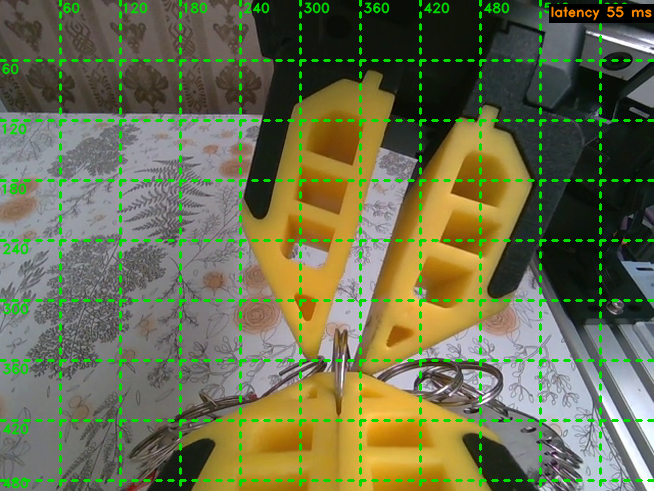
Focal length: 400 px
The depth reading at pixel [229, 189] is 0.456 m.
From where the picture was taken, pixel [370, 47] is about 0.085 m away.
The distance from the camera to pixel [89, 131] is 0.540 m.
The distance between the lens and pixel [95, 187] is 0.454 m.
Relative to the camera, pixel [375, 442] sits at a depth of 0.072 m.
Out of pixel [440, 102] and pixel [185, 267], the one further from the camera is pixel [185, 267].
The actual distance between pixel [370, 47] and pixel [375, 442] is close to 0.080 m.
